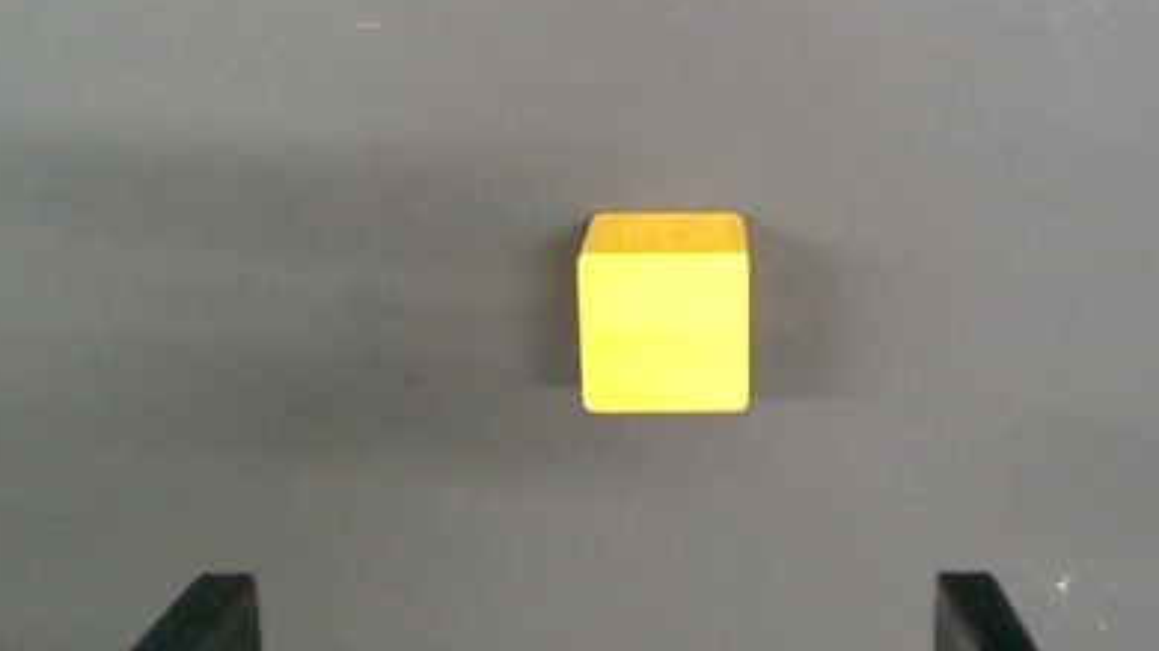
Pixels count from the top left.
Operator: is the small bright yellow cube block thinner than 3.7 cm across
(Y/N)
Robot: N
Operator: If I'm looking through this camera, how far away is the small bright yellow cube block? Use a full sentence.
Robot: The depth of the small bright yellow cube block is 33.9 cm.
